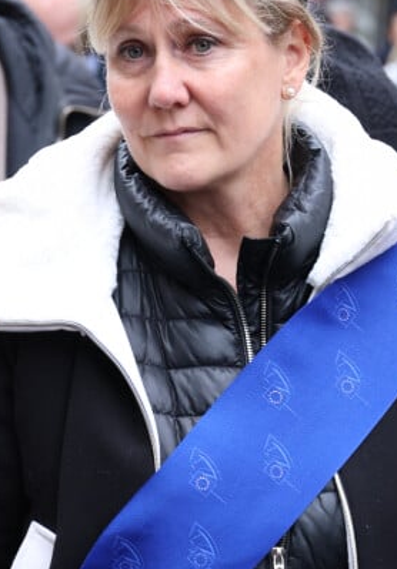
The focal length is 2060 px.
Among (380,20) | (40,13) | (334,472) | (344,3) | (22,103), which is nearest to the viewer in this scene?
(334,472)

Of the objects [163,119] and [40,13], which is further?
[40,13]

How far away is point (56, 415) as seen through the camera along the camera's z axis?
9.07 feet

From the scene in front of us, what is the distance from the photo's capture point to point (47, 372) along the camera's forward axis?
9.10 ft

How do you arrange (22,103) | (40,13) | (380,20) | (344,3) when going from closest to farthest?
(22,103) < (40,13) < (344,3) < (380,20)

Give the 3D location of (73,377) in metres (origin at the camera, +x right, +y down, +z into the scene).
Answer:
(-0.17, 0.12, 2.76)

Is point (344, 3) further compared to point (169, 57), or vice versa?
point (344, 3)

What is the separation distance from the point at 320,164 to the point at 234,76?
0.25 metres

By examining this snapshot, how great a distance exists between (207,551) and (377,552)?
0.23m

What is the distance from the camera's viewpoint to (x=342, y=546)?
272cm

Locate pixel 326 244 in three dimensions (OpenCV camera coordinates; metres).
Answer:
(0.18, -0.05, 2.84)

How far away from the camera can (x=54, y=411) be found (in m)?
2.77

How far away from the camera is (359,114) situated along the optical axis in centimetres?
430

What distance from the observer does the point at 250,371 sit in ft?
9.03

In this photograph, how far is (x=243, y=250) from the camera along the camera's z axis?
2.81 meters

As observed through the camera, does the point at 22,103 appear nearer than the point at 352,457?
No

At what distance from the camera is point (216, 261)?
287cm

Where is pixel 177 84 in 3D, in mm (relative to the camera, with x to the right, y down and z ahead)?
(-27, -264, 2734)

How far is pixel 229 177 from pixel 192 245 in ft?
0.47

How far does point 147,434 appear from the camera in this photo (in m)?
2.72

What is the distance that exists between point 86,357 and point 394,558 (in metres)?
0.49

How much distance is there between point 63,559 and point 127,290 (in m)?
0.38

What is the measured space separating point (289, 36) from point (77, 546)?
0.76 m
